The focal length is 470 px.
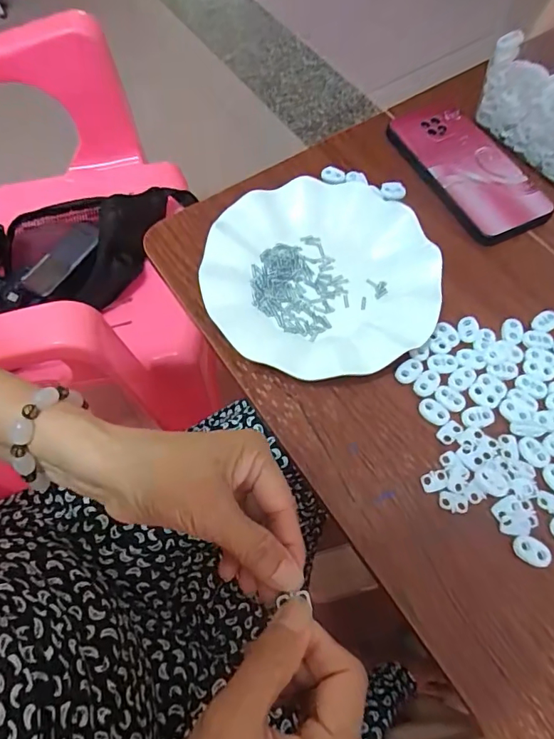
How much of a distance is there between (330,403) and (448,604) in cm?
15.0

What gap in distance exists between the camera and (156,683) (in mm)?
384

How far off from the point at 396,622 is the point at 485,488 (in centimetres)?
50.2

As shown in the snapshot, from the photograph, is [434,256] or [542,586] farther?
[434,256]

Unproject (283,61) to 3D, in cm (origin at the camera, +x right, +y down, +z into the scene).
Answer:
(1.9, -95.6, 147.0)

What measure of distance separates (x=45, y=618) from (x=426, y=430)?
286 millimetres

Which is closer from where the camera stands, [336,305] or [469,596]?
[469,596]

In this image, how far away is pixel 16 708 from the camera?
0.233 m

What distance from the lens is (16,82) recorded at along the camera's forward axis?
2.086 ft

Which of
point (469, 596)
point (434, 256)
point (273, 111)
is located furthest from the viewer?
point (273, 111)

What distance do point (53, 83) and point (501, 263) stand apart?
0.679 m

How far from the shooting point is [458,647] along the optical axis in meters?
0.285

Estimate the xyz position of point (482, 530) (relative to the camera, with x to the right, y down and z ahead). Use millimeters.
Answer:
(135, 106, 312)

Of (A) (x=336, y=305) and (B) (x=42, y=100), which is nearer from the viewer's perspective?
(A) (x=336, y=305)

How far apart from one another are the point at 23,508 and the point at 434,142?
0.518 m

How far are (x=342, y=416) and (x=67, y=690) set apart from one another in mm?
244

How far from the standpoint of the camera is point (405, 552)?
30.6 cm

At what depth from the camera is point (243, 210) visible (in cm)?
40.8

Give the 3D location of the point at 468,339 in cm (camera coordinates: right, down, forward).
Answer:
(14.9, -2.3, 36.8)

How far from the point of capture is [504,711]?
10.61 inches

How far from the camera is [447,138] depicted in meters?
0.461

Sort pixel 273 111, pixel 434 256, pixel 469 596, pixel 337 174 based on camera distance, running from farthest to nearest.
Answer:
pixel 273 111 > pixel 337 174 > pixel 434 256 > pixel 469 596

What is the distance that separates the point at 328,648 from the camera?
0.232 m
